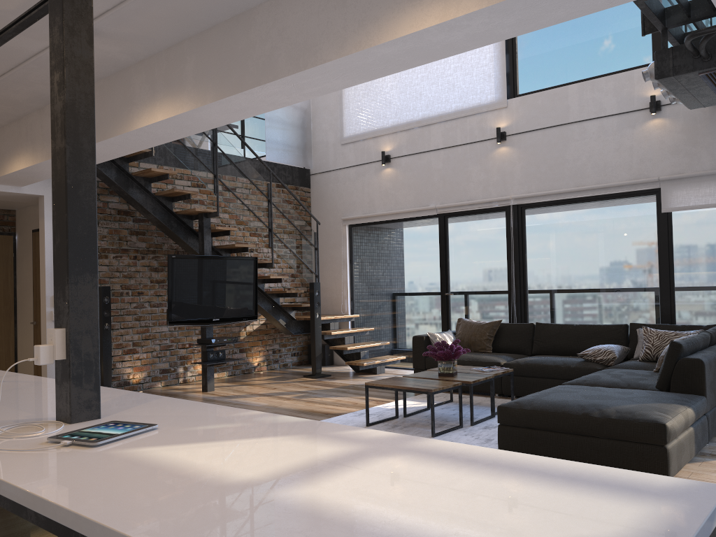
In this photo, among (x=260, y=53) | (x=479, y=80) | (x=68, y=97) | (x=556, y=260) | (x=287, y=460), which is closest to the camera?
(x=287, y=460)

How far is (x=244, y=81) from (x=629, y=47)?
483cm

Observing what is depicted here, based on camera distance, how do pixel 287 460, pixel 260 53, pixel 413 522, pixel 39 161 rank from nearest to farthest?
1. pixel 413 522
2. pixel 287 460
3. pixel 260 53
4. pixel 39 161

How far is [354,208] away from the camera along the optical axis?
888 centimetres

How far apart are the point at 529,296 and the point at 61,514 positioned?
663cm

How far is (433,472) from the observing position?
131cm

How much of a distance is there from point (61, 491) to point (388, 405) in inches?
186

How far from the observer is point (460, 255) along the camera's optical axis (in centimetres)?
786

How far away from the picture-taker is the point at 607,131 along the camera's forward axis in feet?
21.7

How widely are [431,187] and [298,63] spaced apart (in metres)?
5.01

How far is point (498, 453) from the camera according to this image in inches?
56.9

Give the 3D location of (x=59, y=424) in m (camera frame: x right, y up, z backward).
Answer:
(-0.93, -0.45, -1.92)

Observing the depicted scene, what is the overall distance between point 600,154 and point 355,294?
3839mm

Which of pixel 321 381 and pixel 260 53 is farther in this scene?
pixel 321 381

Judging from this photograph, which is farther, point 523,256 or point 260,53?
point 523,256

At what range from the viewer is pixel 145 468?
1397mm

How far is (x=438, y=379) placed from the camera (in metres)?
5.04

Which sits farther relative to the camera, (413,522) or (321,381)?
(321,381)

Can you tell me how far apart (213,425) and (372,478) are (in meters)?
0.72

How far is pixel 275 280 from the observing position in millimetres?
7803

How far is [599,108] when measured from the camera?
6.66 metres

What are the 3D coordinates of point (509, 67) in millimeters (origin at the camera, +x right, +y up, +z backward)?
(1798, 2500, -7362)

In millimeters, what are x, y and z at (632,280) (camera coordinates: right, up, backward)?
(2890, -28, -6530)
